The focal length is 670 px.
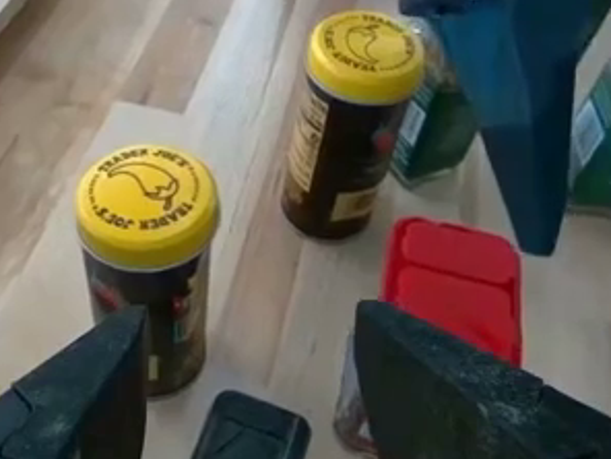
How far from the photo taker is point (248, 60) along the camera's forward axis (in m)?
0.450

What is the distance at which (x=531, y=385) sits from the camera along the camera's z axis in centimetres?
7.9

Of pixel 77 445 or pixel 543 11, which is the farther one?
pixel 543 11

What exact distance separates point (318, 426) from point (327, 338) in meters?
0.045

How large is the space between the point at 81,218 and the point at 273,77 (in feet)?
0.837

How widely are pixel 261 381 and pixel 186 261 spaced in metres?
0.103

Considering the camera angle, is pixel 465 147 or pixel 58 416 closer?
pixel 58 416

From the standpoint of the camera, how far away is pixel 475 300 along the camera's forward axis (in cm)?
24.0

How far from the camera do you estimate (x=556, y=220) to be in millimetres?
182

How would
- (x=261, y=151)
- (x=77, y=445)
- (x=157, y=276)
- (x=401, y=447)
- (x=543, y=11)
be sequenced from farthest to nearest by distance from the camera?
(x=261, y=151) > (x=157, y=276) > (x=543, y=11) > (x=401, y=447) > (x=77, y=445)

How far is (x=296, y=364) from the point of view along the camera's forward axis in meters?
0.311

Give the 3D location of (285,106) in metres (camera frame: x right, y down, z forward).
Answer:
(-0.014, -0.077, 0.425)

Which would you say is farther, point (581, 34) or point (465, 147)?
point (465, 147)

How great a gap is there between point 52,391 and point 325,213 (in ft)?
0.905

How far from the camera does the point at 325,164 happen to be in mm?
317

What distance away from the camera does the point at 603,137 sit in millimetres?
361

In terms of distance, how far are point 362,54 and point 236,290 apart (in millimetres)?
126

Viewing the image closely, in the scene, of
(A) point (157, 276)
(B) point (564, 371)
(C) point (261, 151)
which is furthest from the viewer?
(C) point (261, 151)

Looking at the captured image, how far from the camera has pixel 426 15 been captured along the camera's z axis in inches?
7.68

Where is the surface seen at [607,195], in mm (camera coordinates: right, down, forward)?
(156, -18, 384)

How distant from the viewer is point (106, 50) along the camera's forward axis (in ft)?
1.430

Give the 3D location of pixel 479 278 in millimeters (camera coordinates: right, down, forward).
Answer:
(59, 17, 246)

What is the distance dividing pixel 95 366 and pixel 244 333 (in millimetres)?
240
